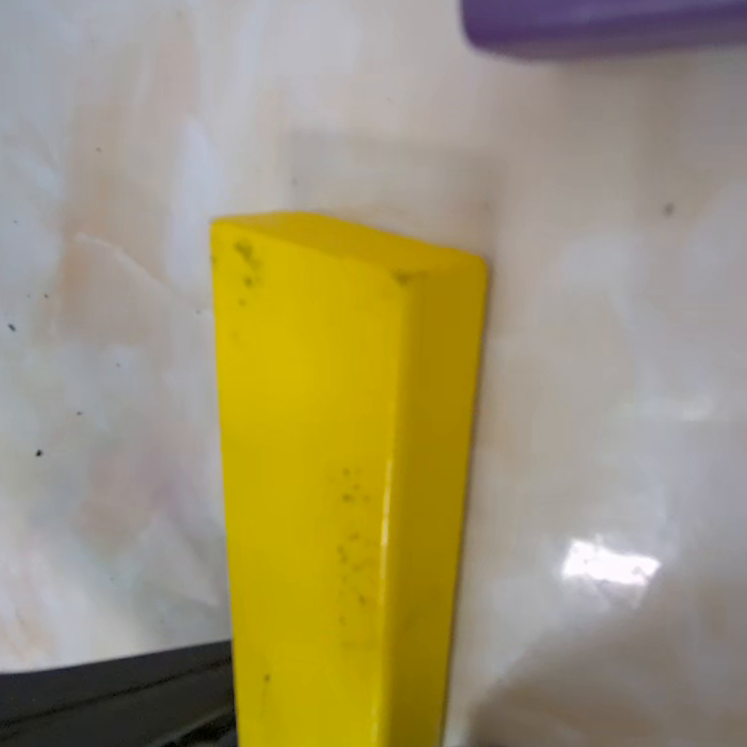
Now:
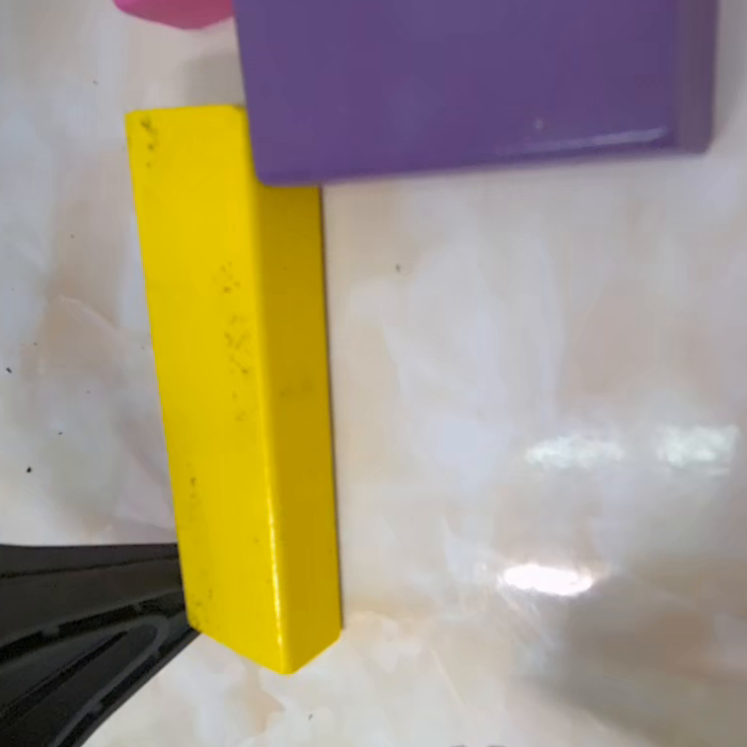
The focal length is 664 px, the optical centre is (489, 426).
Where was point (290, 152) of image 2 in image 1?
out of view
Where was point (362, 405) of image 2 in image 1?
[560, 425]
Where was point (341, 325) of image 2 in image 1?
[537, 301]
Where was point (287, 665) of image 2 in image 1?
moved
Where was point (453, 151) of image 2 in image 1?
out of view
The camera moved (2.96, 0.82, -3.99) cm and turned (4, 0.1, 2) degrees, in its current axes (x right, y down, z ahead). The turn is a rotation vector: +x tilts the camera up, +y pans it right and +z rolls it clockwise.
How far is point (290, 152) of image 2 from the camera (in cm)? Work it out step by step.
Same point in image 1: out of view, so can't triangulate
Depth ≈ 9.1 cm
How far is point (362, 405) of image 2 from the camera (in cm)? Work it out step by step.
Same point in image 1: (560, 425)
Lens distortion: small
Without the rotation = (560, 425) rotated by (-4, -0.1, -2) degrees = (560, 469)
Shift in x = 560 − 362 = 198 px
Pixels from centre = 560 − 489 = 71 px
Depth = (focal length × move right − pixels from centre × move ahead) ÷ shift = (664 × 2.96 − 71 × (-3.99)) ÷ 198 = (1965.44 − (-283.29)) ÷ 198 = 2248.73 ÷ 198 = 11.4 cm
